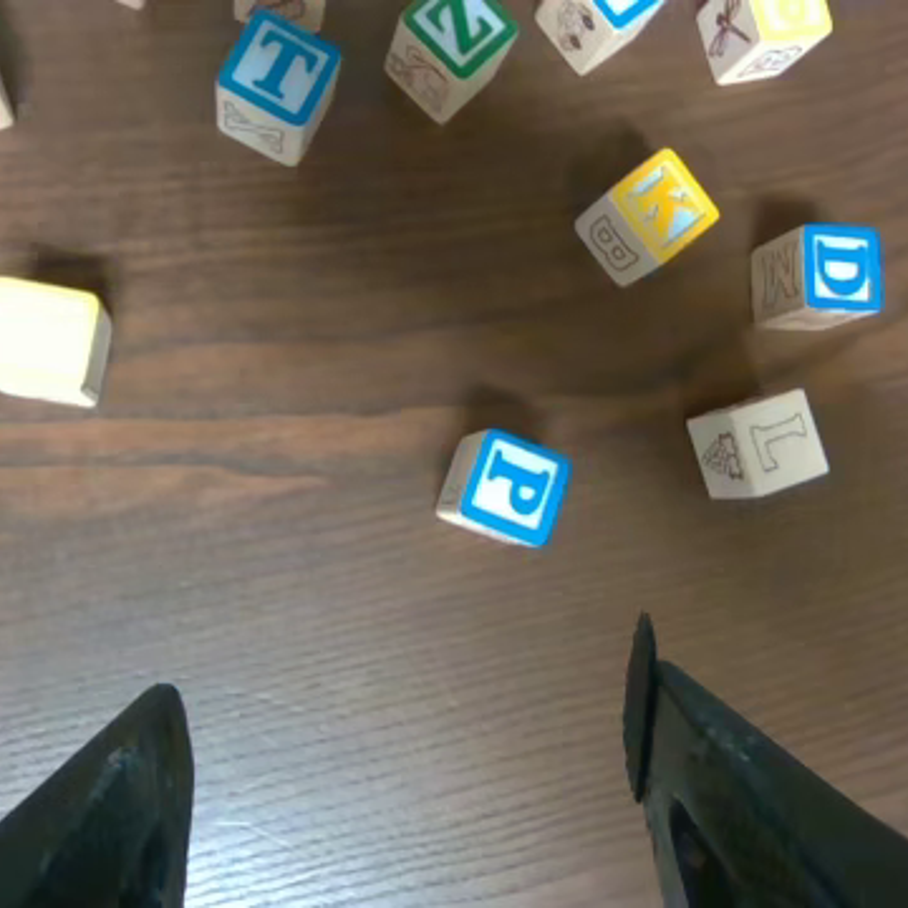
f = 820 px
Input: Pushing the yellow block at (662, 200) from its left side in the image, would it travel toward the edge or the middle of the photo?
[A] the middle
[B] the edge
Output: B
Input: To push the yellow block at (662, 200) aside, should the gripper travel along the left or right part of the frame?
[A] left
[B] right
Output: B
